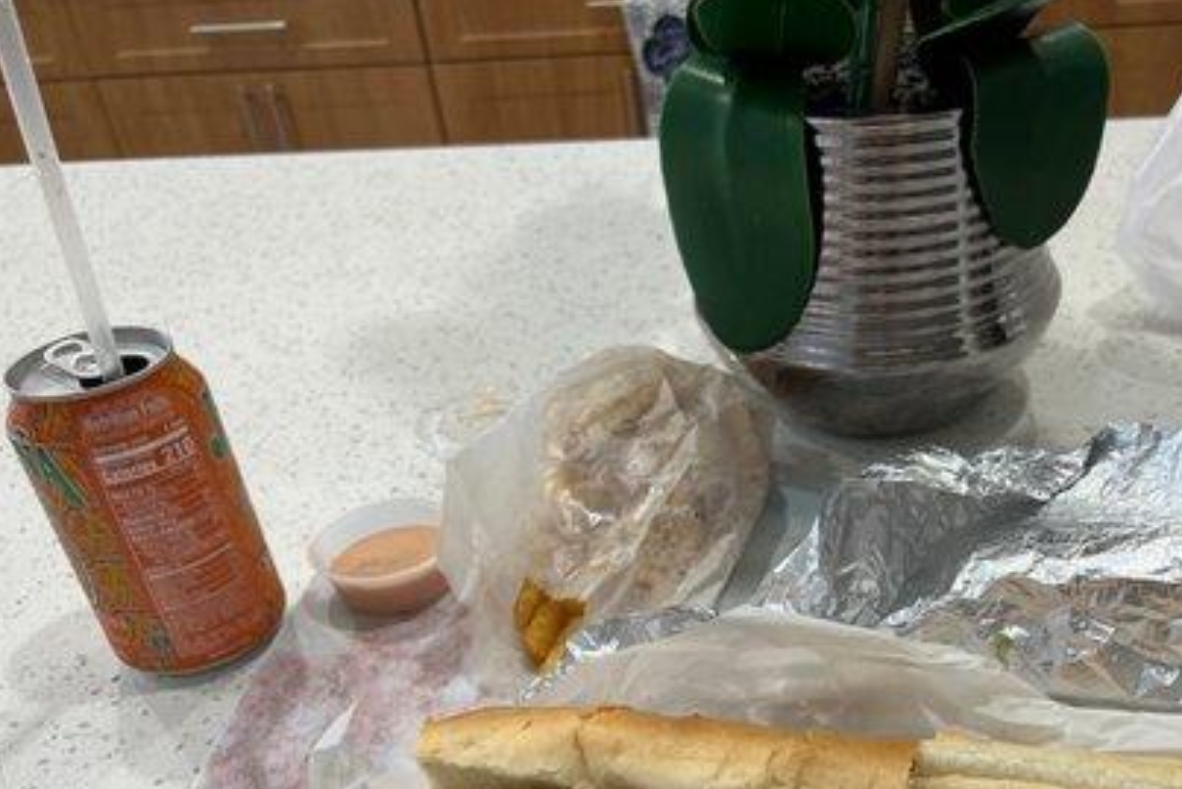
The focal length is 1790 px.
- Can you measure the small plastic cup located at <385, 585> to the silver metal vase located at <904, 285>? Answer in inches. Just the number.
= 8.5
- Can you measure the white paper wrapper located at <605, 497> to the soda can located at <145, 503>? Answer in inches. Just the number.
= 6.3
- Can you measure the aluminum foil wrapped food located at <1104, 567> to point <511, 362>? Answer in inches. Just the number.
= 12.6
- Can you measure point <869, 379> to point <1145, 406>? Answer in inches. Just the number.
= 5.2
